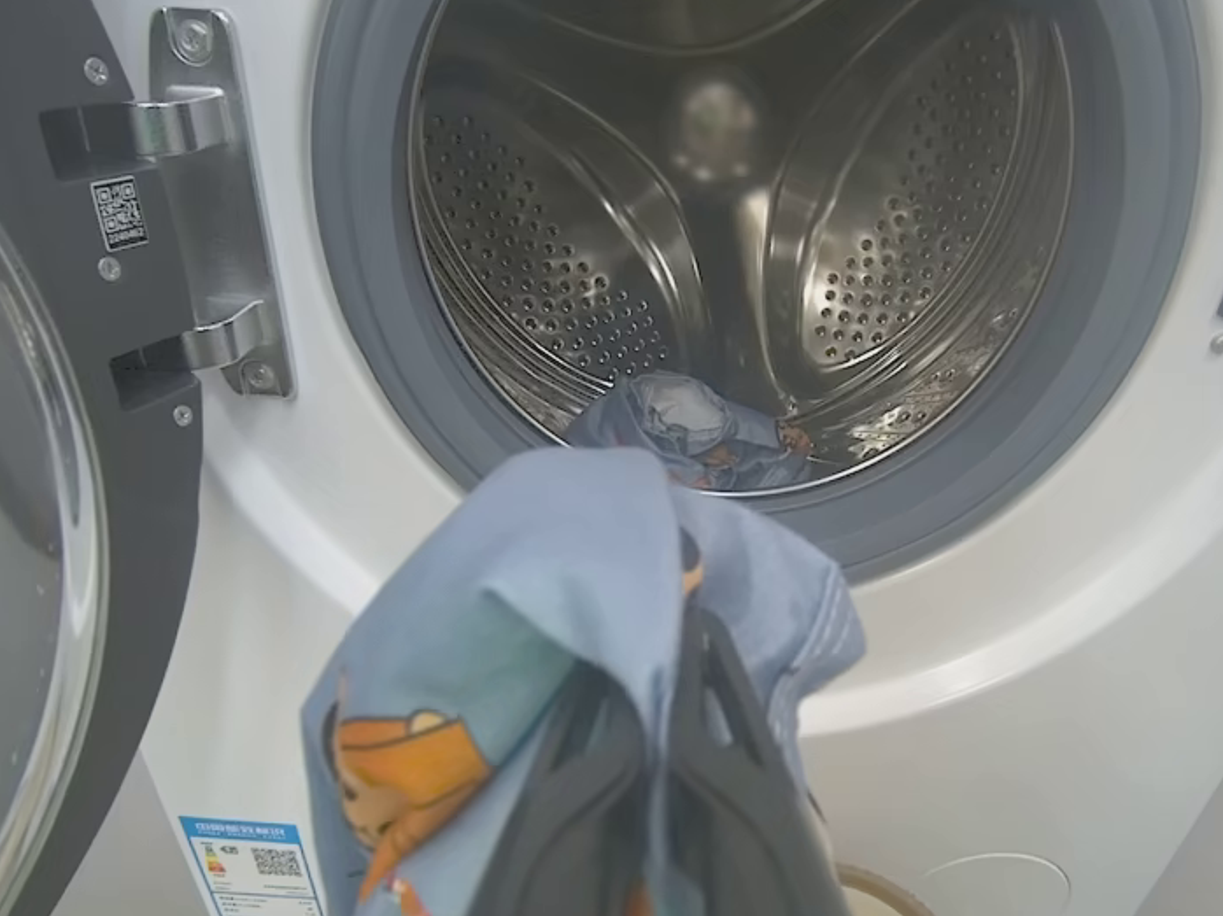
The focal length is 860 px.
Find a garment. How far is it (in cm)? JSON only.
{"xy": [724, 443], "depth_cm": 40.5}
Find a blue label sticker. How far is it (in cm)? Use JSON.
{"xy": [249, 852], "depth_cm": 46.4}
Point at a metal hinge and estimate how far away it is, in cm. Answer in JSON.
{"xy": [179, 133], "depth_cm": 26.2}
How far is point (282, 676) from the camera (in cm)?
39.4
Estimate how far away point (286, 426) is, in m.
0.342
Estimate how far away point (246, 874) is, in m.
0.474
